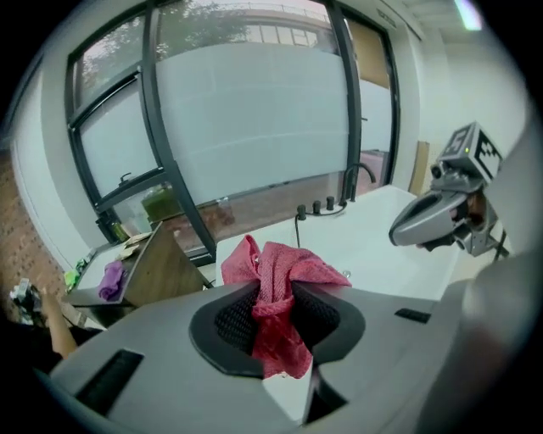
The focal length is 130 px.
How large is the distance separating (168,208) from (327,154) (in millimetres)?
1520

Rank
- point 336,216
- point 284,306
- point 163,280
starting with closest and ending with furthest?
point 284,306 < point 163,280 < point 336,216

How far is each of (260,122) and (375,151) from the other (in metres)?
1.446

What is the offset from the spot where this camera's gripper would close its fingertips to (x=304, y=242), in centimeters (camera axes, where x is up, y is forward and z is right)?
(-8.7, 54.1, 15.6)

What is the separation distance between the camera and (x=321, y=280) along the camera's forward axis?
8.7cm

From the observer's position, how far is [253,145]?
0.889 meters

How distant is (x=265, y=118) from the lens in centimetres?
81.2

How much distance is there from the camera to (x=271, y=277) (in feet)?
0.296

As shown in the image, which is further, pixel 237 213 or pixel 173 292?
pixel 237 213

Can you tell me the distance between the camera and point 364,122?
1002 millimetres

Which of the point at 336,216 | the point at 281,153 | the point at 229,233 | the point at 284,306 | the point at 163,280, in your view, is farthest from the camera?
the point at 229,233

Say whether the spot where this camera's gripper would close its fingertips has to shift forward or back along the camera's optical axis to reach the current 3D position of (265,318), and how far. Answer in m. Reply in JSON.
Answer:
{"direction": "back", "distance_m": 0.034}

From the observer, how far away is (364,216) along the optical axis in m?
0.720

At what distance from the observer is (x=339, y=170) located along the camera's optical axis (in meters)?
1.235

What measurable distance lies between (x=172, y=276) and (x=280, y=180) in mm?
1034

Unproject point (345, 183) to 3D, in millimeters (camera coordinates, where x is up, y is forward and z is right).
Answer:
(193, 701, 440)

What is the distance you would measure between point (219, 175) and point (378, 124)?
184.2cm

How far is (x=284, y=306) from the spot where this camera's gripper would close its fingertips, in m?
0.033

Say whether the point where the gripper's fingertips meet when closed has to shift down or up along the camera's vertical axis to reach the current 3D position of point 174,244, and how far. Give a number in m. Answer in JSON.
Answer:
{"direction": "down", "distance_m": 0.121}

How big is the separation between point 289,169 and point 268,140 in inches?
11.92

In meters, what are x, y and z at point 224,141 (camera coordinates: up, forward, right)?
(0.534, 0.822, -0.351)

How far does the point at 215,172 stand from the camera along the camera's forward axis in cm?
91.2

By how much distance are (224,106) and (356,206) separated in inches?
44.90

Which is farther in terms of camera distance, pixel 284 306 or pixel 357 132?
pixel 357 132

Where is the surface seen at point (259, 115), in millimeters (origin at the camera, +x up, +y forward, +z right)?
(728, 790, -100)

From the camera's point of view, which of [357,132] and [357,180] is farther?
[357,180]

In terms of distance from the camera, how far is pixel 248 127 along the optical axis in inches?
32.10
